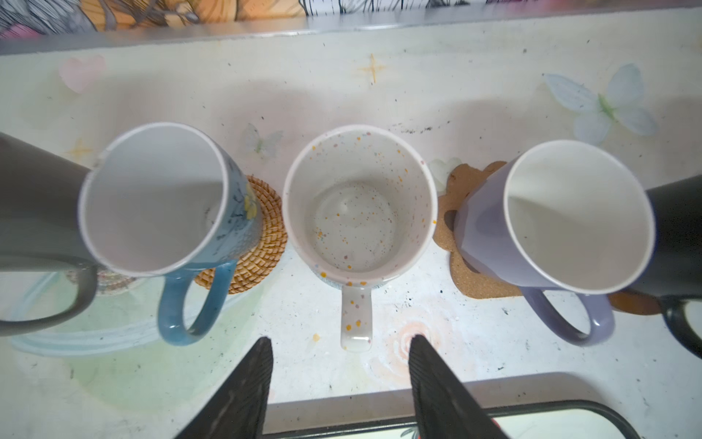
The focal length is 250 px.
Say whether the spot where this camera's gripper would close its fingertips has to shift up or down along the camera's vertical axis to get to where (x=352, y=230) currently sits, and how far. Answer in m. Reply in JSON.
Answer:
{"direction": "up", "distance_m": 0.034}

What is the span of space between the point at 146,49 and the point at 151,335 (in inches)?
11.66

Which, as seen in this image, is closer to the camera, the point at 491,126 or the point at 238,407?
the point at 238,407

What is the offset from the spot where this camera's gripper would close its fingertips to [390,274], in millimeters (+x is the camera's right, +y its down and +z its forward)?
(27, -19, 41)

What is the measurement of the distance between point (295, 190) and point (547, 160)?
0.578 feet

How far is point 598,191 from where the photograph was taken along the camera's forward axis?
0.552ft

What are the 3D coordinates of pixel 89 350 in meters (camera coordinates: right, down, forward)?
(-0.228, 0.117, 0.222)

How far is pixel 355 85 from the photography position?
0.275m

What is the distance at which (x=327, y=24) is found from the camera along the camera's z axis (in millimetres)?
304

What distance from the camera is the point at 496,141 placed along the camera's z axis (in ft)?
0.846

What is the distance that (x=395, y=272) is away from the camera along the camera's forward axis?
0.442 ft

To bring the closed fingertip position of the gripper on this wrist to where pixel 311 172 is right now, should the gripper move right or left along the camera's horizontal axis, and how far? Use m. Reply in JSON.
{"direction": "left", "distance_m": 0.020}

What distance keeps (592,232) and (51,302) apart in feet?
1.496

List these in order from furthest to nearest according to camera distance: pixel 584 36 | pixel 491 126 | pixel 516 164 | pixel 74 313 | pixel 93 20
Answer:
pixel 93 20, pixel 584 36, pixel 491 126, pixel 74 313, pixel 516 164

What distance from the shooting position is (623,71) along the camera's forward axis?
0.895 ft

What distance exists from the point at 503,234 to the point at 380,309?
120 millimetres

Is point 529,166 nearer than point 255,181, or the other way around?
point 529,166

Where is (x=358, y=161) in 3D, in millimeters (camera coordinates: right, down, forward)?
(13, -35, 188)

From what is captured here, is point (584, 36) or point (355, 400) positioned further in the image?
point (584, 36)

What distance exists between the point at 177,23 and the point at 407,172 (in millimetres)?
360

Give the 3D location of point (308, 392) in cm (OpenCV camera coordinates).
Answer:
(-2.9, 14.5, 21.1)

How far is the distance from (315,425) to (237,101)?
30.3 centimetres

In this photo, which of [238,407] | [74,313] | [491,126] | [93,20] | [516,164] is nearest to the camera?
[238,407]

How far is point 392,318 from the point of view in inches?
8.79

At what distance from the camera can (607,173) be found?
0.160m

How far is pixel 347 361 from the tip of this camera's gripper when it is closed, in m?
0.142

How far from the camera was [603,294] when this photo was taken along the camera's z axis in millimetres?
139
